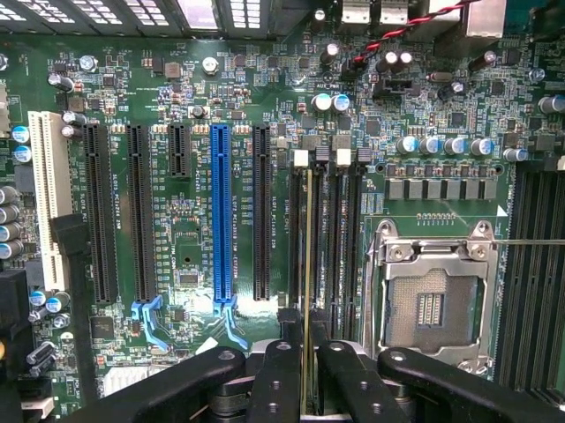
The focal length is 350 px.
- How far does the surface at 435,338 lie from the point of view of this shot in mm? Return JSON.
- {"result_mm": 201}
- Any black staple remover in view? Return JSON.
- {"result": false}
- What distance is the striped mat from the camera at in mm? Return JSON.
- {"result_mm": null}
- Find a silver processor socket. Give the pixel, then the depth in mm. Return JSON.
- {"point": [432, 300], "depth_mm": 199}
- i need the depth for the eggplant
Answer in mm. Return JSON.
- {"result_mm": null}
